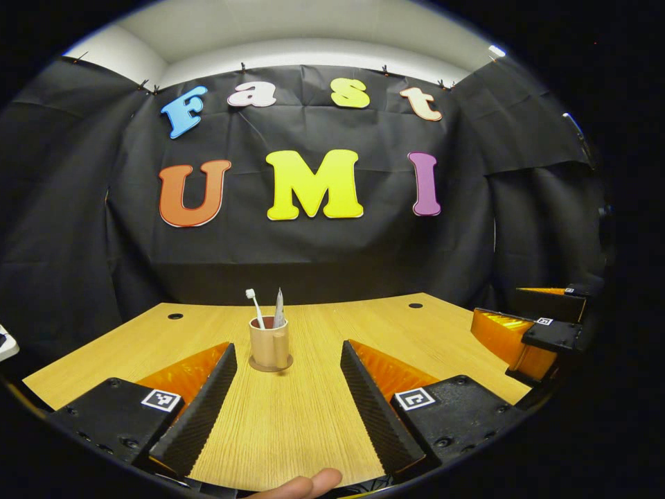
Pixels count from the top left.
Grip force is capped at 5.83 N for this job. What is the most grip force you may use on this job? I may use at most 5.83 N of grip force.
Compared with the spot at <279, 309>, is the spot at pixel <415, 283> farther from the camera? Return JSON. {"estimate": true}
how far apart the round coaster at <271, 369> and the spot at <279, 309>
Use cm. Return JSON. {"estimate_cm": 13.6}
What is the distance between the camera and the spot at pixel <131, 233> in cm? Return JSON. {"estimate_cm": 55.0}
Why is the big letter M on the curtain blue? It isn't blue; it's yellow.
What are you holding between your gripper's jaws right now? Nothing; the jaws are open.
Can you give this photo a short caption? Toothbrush cup on a desk before an open gripper
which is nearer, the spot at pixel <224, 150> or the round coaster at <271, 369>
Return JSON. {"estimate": "round coaster at <271, 369>"}
